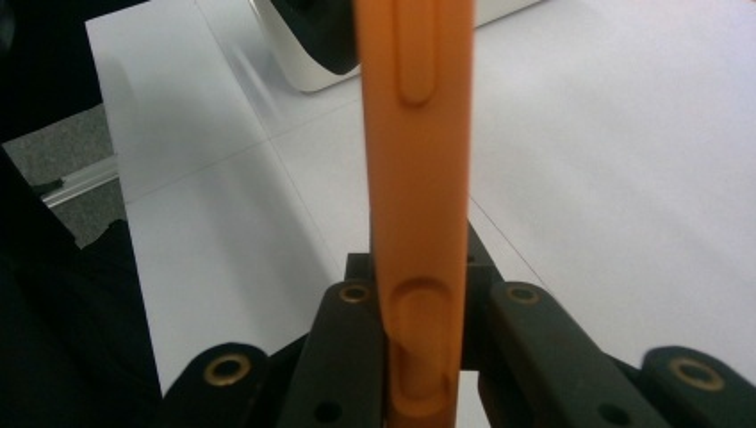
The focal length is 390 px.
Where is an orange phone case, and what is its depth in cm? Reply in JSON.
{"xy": [412, 31], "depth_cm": 4.9}
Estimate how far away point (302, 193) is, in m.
0.254
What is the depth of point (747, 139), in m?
0.243
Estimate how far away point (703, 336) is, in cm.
18.6
